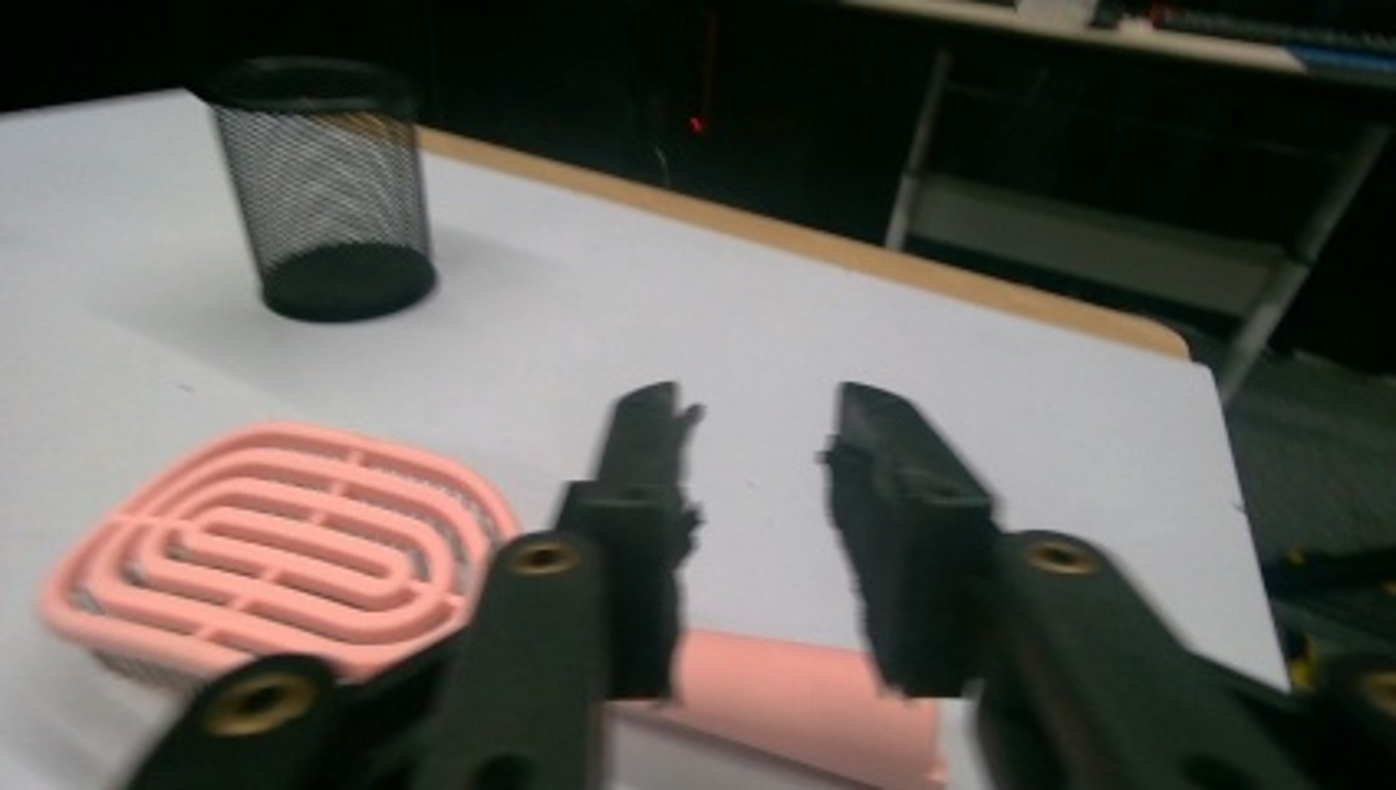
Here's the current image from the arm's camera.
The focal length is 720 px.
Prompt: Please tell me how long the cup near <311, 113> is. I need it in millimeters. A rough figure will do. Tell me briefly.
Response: Estimated 123mm.

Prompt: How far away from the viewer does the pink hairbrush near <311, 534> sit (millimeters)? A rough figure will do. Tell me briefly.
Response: About 176mm from the camera.

